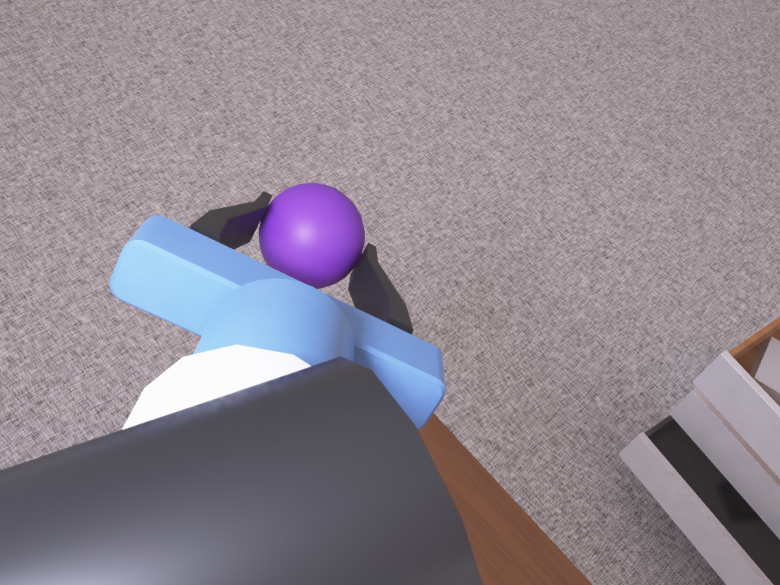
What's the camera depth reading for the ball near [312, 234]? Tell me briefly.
Close to 16.2 in.
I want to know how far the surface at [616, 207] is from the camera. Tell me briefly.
The camera is 74.4 in from the surface at [616, 207].
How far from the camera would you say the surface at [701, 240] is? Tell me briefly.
I'd say 73.9 in.
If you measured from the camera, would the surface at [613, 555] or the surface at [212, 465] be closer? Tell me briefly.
It looks like the surface at [212, 465] is nearer.
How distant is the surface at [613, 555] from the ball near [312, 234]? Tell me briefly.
Just about 47.6 in.
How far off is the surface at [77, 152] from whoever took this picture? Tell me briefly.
67.7 in, roughly.
